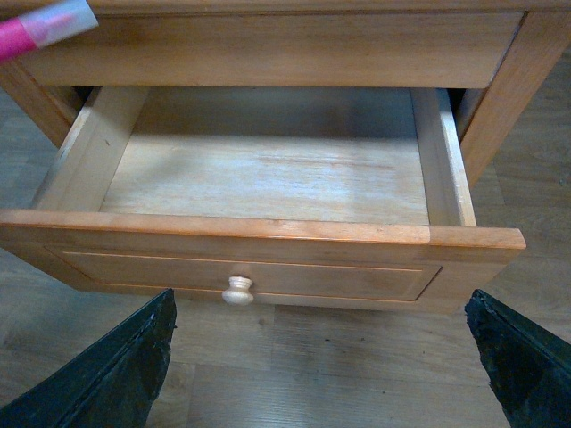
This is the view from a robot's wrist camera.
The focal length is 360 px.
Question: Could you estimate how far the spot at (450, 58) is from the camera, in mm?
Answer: 252 millimetres

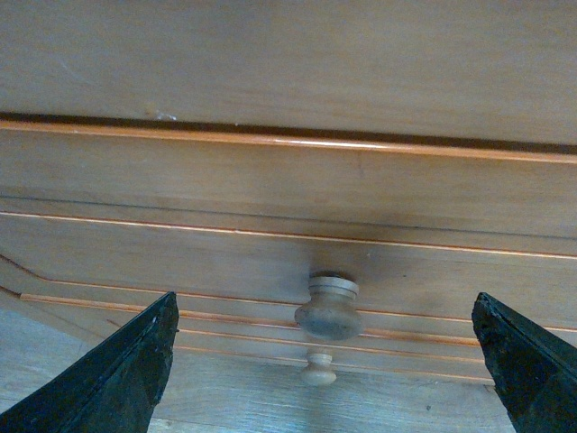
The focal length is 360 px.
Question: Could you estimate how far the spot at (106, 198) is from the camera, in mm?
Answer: 88 millimetres

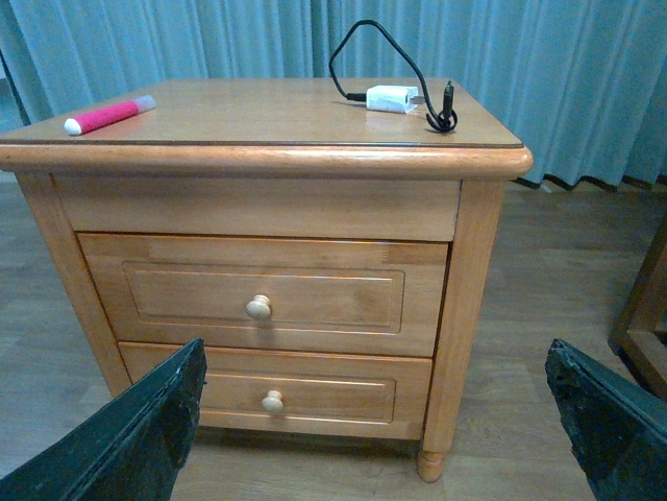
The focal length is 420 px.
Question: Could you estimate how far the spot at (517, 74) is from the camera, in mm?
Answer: 1352 millimetres

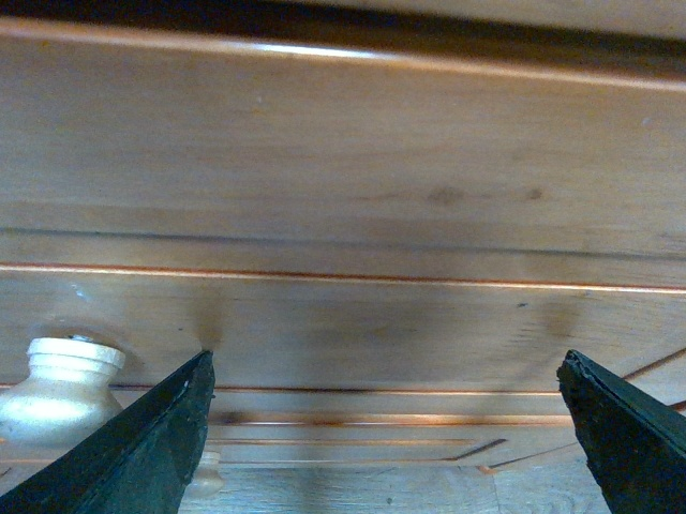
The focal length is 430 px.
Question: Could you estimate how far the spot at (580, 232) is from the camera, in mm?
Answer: 64 millimetres

